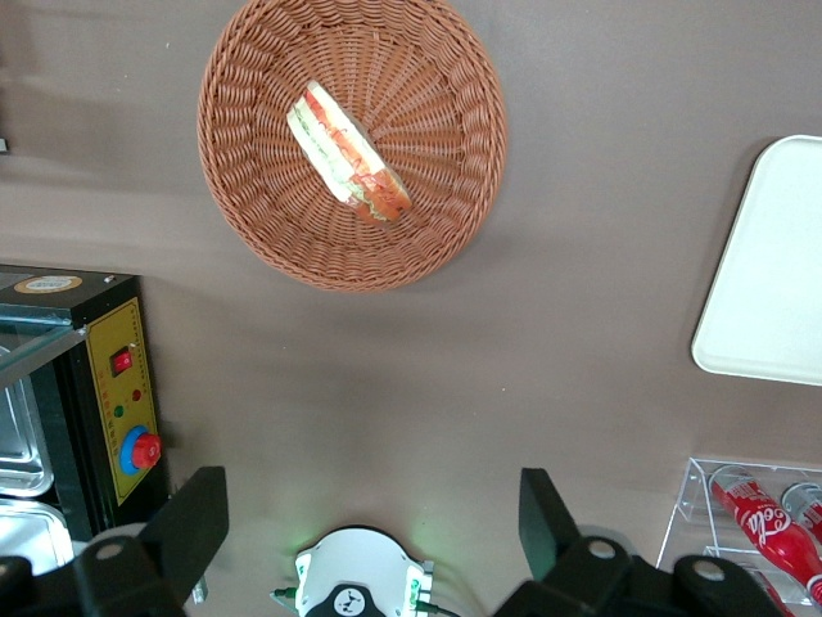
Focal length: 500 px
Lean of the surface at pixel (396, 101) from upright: 88 deg
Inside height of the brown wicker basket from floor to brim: 0.045 m
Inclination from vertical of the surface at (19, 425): 76 deg
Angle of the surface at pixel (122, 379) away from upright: 0 deg
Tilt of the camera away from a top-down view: 21 deg
